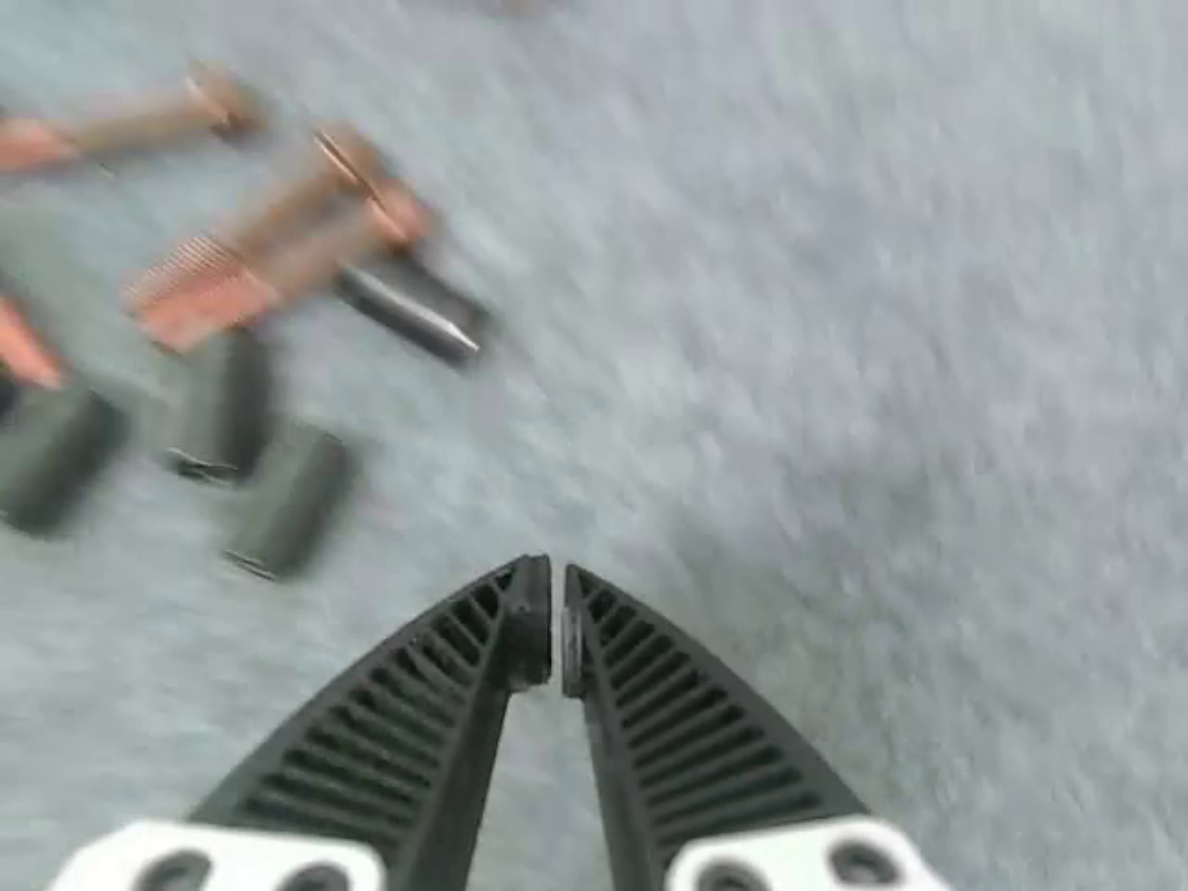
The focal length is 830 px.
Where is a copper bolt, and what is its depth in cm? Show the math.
Location: (394, 218)
Opposite edges: (154, 338), (419, 204)
Apparent span = sqrt((419 - 154)^2 + (338 - 204)^2) = 297 px
Real span ≈ 7.3 cm
Distance from the camera = focal length * real span / apparent span = 830 * 7.3 / 297 = 20.4 cm
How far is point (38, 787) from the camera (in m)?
0.174
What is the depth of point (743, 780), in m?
0.086
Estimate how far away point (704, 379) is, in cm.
23.4
